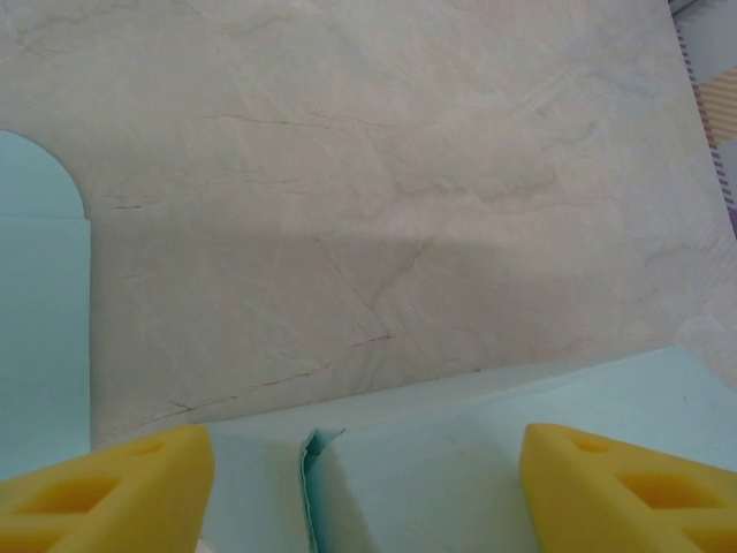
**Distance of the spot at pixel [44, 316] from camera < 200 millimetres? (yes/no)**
Yes

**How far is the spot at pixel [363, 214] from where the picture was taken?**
9.1 inches

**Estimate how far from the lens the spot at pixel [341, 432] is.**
3.3 inches

